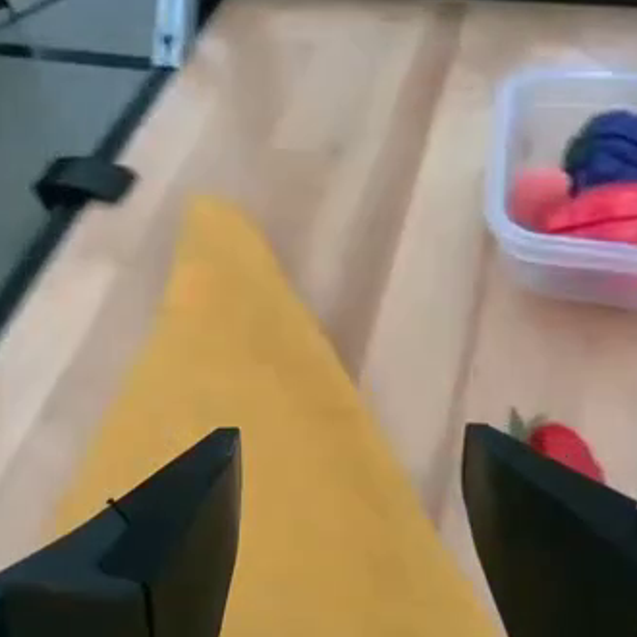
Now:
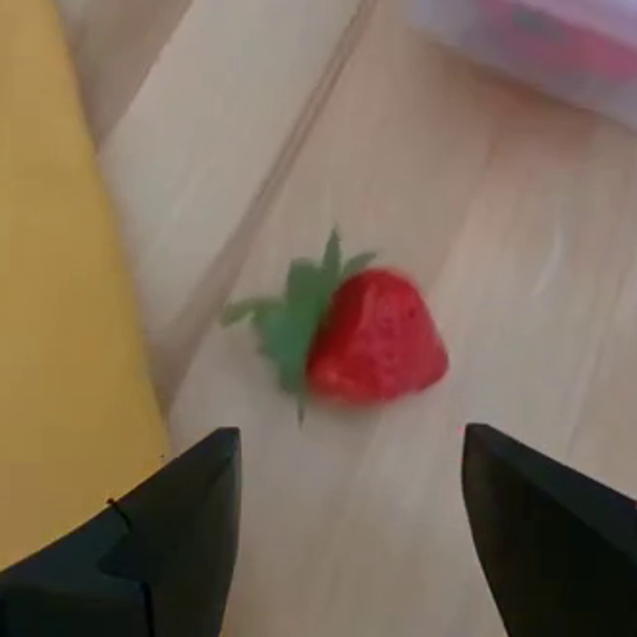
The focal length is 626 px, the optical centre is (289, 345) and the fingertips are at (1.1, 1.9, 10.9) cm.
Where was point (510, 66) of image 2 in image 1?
[583, 296]
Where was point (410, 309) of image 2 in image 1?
[574, 444]
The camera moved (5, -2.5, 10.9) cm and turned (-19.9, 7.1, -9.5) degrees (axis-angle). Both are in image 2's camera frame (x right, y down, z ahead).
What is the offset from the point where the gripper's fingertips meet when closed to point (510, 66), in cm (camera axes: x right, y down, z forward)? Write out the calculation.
Same point in image 1: (583, 296)
Lens distortion: small
Corrected for the turn = (583, 296) rotated by (19.9, -7.1, 9.5) degrees = (534, 118)
Shift in y = 118 - 66 = 52 px
Pixels from centre = 118 - 345 = -227 px
Depth = (focal length × move down - pixels from centre × move ahead) / shift = (626 × (-2.5) - (-227) × 10.9) / 52 = (-1565 - (-2474.3)) / 52 = 909.3 / 52 = 17.5 cm
Right of the camera = (x - centre x) × depth / focal length = (510 - 289) × 17.5 / 626 = 6.2 cm
Down from the camera = (y - centre y) × depth / focal length = (66 - 345) × 17.5 / 626 = -7.8 cm
From the fingertips = (right, down, depth) - fingertips = (6.2, -7.8, 17.5) - (1.1, 1.9, 10.9) = (5.1, -9.7, 6.6) cm
Between the fingers? no
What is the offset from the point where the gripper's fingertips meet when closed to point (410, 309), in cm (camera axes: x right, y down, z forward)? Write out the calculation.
Same point in image 1: (574, 444)
Lens distortion: small
Corrected for the turn = (574, 444) rotated by (19.9, -7.1, 9.5) degrees = (482, 263)
Shift in x = 482 - 410 = 72 px
Pixels from centre = 482 - 289 = 193 px
Depth = (focal length × move right - pixels from centre × move ahead) / shift = (626 × 5 - 193 × 10.9) / 72 = (3130 - 2103.7) / 72 = 1026.3 / 72 = 14.3 cm
Right of the camera = (x - centre x) × depth / focal length = (410 - 289) × 14.3 / 626 = 2.8 cm
Down from the camera = (y - centre y) × depth / focal length = (309 - 345) × 14.3 / 626 = -0.8 cm
From the fingertips = (right, down, depth) - fingertips = (2.8, -0.8, 14.3) - (1.1, 1.9, 10.9) = (1.7, -2.7, 3.4) cm
Between the fingers? no
